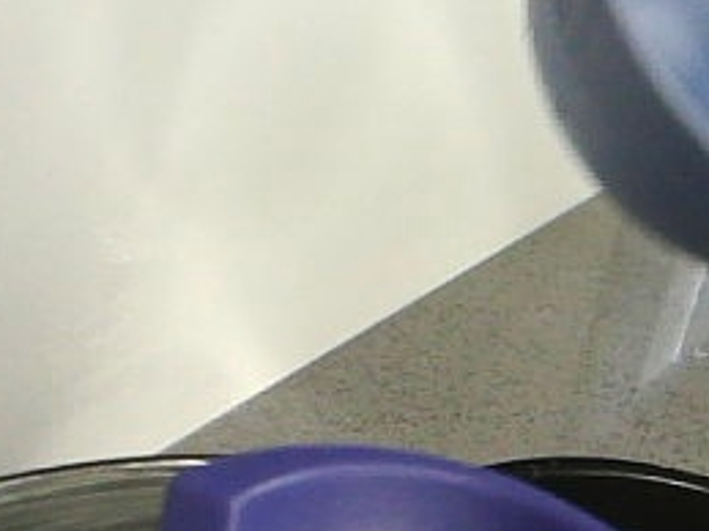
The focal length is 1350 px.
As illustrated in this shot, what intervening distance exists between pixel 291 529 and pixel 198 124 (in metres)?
0.383

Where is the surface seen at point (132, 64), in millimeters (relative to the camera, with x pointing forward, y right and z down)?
(440, -71, -65)

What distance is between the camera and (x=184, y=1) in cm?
44.9

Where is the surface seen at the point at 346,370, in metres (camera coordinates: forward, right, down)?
(0.614, -0.004, 0.048)

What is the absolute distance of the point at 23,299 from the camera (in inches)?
17.53

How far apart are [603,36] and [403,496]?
19.4cm

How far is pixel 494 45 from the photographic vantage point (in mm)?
640

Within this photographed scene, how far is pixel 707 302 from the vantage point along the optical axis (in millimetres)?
726

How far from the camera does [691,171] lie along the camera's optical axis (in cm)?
28.4

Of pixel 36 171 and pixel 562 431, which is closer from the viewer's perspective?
pixel 36 171

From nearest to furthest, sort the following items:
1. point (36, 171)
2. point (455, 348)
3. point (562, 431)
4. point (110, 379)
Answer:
point (36, 171)
point (110, 379)
point (562, 431)
point (455, 348)

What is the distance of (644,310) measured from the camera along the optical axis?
2.325 feet

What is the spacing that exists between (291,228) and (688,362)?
0.757ft

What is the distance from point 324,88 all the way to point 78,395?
0.503 ft

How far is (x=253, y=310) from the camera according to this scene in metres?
0.562

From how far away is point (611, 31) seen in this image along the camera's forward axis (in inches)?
11.14

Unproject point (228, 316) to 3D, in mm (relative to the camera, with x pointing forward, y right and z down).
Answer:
(548, -51, 21)

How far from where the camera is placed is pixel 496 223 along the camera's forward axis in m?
0.730

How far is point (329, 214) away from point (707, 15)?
9.60 inches

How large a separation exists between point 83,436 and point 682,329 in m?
0.334

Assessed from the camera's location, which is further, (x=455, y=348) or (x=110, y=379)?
(x=455, y=348)

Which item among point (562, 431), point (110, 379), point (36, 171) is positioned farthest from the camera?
point (562, 431)
